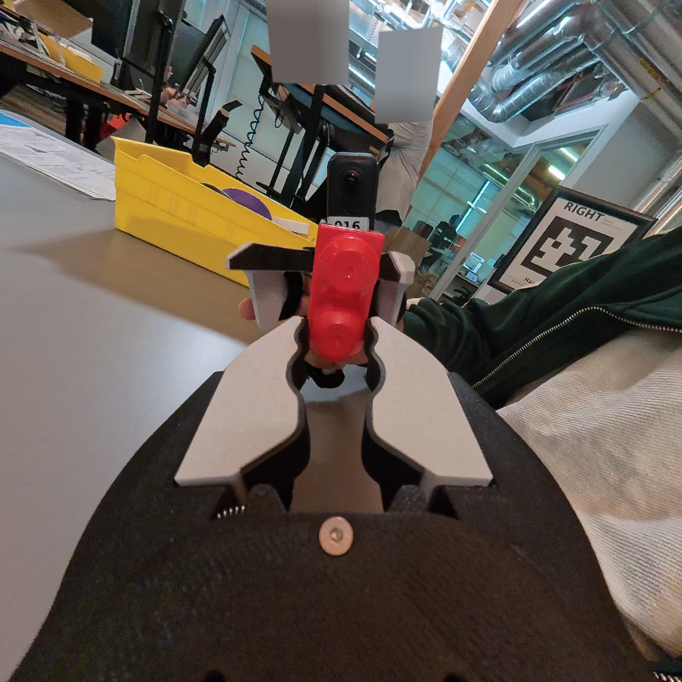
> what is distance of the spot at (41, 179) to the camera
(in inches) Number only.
15.0
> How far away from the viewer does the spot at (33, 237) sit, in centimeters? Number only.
27.6
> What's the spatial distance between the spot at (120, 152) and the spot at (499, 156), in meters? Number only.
5.505
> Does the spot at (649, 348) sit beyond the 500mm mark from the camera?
no
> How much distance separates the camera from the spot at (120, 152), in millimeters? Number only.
318
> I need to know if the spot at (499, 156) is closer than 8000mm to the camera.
yes
